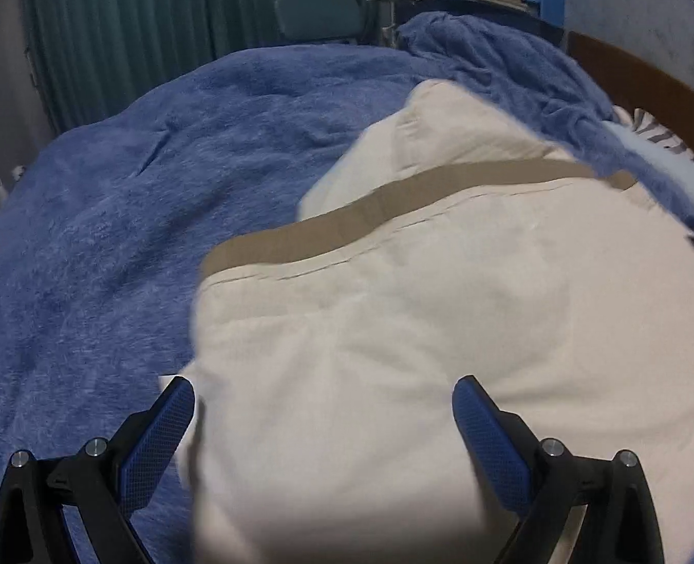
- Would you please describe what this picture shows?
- A robot gripper with two black and blue fingers is positioned at a cream cloth item with a brown strip along its edge, in front of a rumpled blue fleece covering on what looks like a bed.
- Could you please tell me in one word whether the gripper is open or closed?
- Open
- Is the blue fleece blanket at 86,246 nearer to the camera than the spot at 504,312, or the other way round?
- Should be the spot at 504,312.
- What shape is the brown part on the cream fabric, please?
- A long, narrow, curved strip
